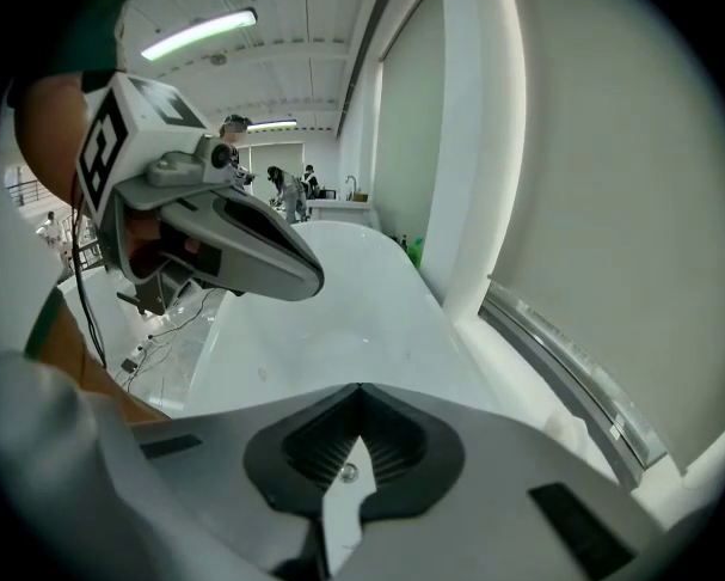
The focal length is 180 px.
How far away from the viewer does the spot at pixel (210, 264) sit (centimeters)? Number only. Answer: 8.1
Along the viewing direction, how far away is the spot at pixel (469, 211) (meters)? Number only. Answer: 0.461
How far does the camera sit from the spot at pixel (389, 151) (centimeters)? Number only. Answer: 129.6
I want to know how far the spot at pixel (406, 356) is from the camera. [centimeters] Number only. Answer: 64.4
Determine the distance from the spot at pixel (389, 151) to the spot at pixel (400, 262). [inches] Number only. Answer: 46.6
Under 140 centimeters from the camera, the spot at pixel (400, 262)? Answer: yes
